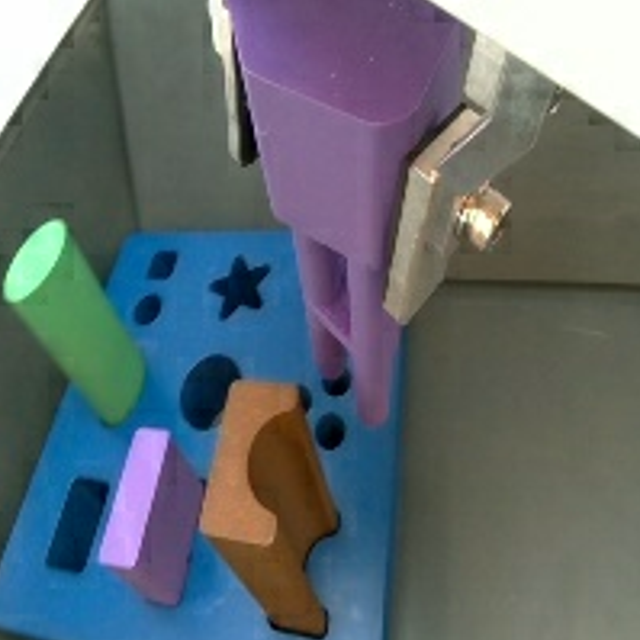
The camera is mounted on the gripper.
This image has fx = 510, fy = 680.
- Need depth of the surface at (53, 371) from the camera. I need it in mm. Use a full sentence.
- Seen from the camera, the surface at (53, 371) lies at a depth of 366 mm.
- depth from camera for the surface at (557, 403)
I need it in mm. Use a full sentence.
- The estimated depth of the surface at (557, 403) from the camera is 335 mm.
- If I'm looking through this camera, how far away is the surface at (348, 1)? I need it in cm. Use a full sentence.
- The depth of the surface at (348, 1) is 12.6 cm.
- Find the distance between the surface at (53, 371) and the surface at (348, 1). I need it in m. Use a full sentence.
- distance from the surface at (53, 371) to the surface at (348, 1) is roughly 0.329 m
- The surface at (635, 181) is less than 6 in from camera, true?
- no
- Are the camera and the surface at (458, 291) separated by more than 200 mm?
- yes
